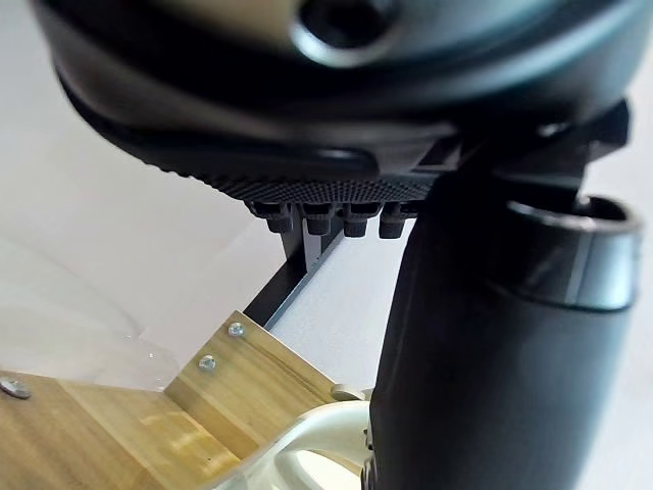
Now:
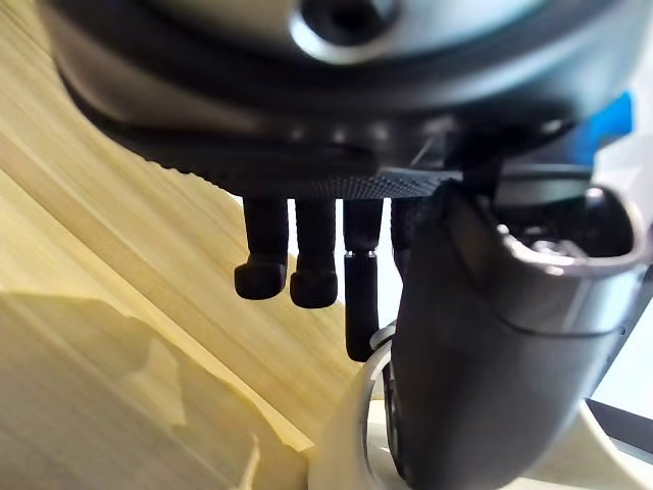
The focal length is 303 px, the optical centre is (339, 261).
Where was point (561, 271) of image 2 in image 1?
moved
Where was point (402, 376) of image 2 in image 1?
on the gripper
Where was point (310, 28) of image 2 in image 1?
moved
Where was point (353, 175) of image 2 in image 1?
on the gripper
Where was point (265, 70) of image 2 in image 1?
on the gripper
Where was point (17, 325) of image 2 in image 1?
out of view
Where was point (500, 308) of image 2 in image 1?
on the gripper
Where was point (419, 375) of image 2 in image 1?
on the gripper
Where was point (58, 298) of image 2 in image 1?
out of view
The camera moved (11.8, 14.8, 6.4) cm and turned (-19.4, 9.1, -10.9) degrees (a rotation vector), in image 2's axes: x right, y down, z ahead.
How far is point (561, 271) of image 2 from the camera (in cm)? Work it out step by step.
In image 1: it moved, so can't triangulate
Depth: about 4.2 cm
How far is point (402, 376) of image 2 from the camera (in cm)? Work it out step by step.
In image 1: it moves with the camera, so can't triangulate
Depth: about 7.2 cm
